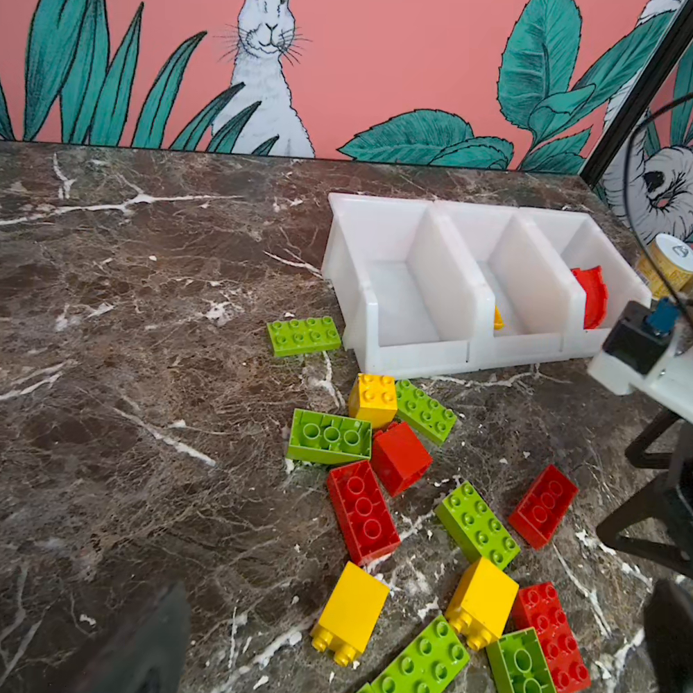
required jaw opening for the yellow lego located at x=348, y=620 - 3 cm
the yellow lego located at x=348, y=620 ↔ the yellow brick located at x=371, y=403 distance - 15 cm
measured depth of the yellow brick located at x=371, y=403 - 38 cm
